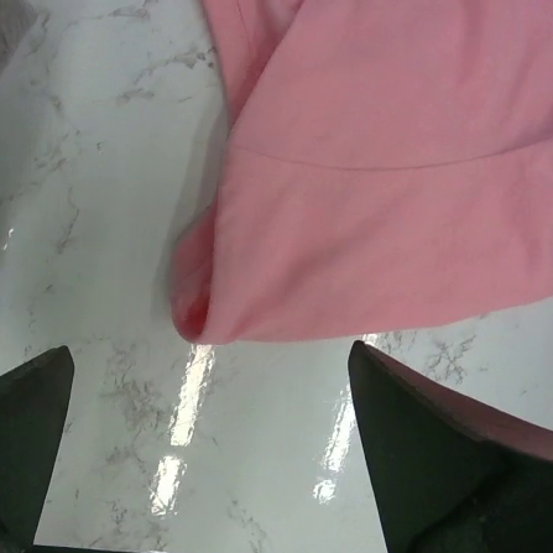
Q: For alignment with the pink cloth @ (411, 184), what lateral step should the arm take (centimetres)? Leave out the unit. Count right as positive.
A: 10.7
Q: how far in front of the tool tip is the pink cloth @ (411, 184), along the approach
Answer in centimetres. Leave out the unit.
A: 12.9
